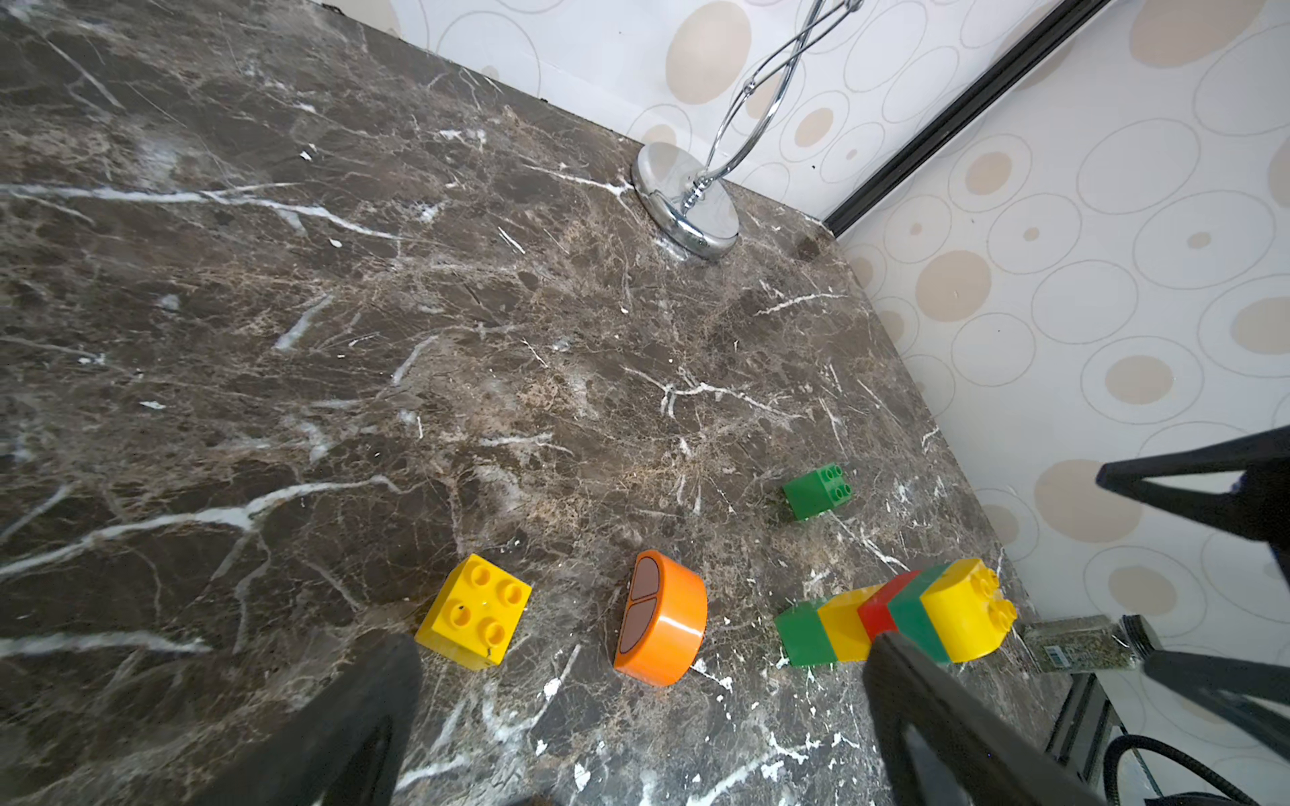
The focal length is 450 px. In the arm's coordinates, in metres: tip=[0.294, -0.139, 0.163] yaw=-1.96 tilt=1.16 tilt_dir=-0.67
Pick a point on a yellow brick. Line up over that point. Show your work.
Yellow brick: pixel (467, 628)
Where the gripper would land: (451, 701)
Offset right in the picture ~ -0.009 m (measured in the arm's xy plane; from this camera angle, the point appears right of the landing spot)
Offset up in the picture ~ 0.021 m
Picture right, in the arm's axes = (cos(yaw), sin(yaw)) = (cos(-1.96), sin(-1.96)) = (-0.379, -0.925)
Picture up, in the arm's axes = (-sin(yaw), cos(yaw)) = (0.925, -0.379)
Move = offset right * picture right + offset up * picture up = -0.009 * (-0.379, -0.925) + 0.021 * (0.925, -0.379) = (0.023, 0.000) m
Goal = tip + move = (0.294, -0.139) + (0.023, 0.000) = (0.317, -0.139) m
Length of the move = sqrt(0.023**2 + 0.000**2) = 0.023 m
Lined up before the move (within 0.02 m)? 0.023 >= 0.02, so no
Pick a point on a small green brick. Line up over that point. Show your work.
Small green brick: pixel (817, 491)
Where the gripper would land: (451, 701)
Offset right in the picture ~ 0.257 m
Offset up in the picture ~ 0.146 m
Picture right, in the arm's axes = (cos(yaw), sin(yaw)) = (cos(-1.96), sin(-1.96)) = (-0.379, -0.925)
Picture up, in the arm's axes = (-sin(yaw), cos(yaw)) = (0.925, -0.379)
Move = offset right * picture right + offset up * picture up = 0.257 * (-0.379, -0.925) + 0.146 * (0.925, -0.379) = (0.038, -0.293) m
Goal = tip + move = (0.294, -0.139) + (0.038, -0.293) = (0.332, -0.432) m
Length of the move = sqrt(0.038**2 + (-0.293)**2) = 0.295 m
Lined up before the move (within 0.02 m)? 0.295 >= 0.02, so no
